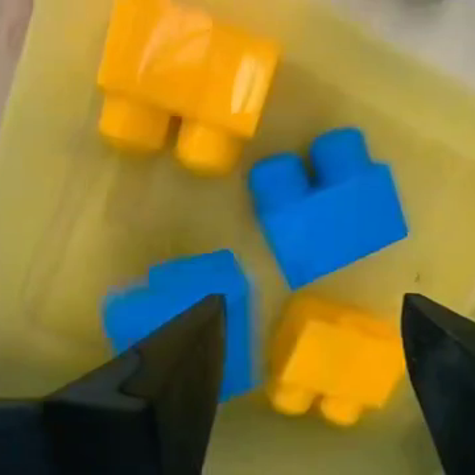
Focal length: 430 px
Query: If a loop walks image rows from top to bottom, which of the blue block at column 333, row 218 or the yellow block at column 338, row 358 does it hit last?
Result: the yellow block
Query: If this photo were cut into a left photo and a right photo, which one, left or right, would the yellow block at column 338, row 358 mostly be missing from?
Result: left
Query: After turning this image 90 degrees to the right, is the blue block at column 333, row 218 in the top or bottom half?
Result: bottom
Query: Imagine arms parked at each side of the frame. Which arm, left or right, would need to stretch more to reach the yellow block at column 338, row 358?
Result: left
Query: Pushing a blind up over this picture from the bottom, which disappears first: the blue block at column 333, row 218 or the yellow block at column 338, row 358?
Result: the yellow block
